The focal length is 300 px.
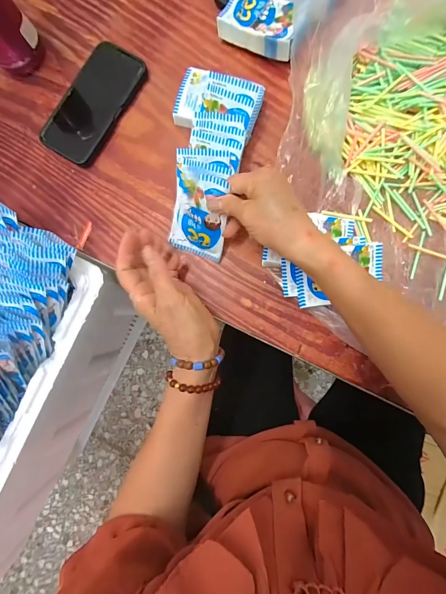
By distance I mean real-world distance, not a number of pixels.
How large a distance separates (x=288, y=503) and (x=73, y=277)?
0.355 m

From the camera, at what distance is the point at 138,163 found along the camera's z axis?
0.411 m

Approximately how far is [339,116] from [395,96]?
0.106m

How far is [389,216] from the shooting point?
381mm

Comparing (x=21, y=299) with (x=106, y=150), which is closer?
(x=21, y=299)

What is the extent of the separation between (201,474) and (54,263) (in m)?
0.319

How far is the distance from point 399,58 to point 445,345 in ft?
1.184

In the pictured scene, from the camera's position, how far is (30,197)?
1.352ft

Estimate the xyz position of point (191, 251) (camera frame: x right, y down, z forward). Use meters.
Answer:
(-0.042, -0.059, 0.394)

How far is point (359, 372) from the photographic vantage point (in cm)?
36.8

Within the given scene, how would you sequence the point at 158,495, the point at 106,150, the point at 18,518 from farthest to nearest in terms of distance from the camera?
the point at 18,518 → the point at 106,150 → the point at 158,495

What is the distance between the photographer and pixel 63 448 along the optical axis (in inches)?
20.80

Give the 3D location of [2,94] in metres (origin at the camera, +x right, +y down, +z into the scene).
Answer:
(-0.314, -0.289, 0.429)

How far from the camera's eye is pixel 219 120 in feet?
1.185

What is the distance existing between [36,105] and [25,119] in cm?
2.5

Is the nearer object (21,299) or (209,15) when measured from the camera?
(21,299)

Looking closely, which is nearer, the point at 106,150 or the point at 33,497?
the point at 106,150

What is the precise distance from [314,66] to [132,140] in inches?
9.68

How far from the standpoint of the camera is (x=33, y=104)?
424 millimetres

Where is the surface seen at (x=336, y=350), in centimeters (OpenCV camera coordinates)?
(14.1, 6.6, 37.4)

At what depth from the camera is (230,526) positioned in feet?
0.743

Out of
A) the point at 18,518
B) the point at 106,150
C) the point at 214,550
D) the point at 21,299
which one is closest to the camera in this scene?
the point at 214,550

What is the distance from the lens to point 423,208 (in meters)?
0.376
